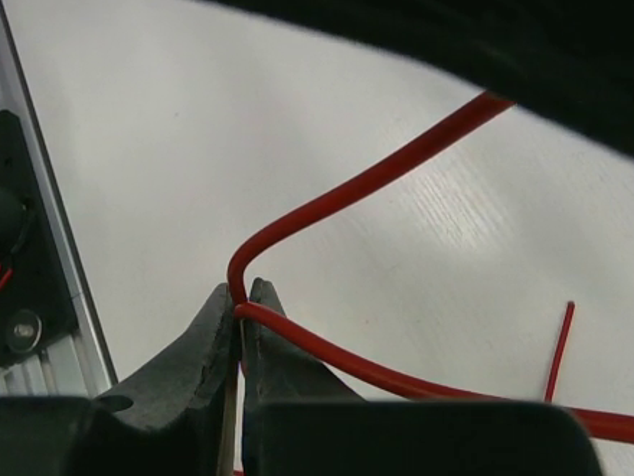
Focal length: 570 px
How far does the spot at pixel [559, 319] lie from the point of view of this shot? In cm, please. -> 29.9cm
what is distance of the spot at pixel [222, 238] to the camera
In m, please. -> 0.362m
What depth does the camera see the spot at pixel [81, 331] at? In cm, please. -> 37.2cm
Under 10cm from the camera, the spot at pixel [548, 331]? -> no
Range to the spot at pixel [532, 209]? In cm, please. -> 31.6cm
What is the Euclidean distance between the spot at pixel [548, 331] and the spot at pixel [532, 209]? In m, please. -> 0.064m
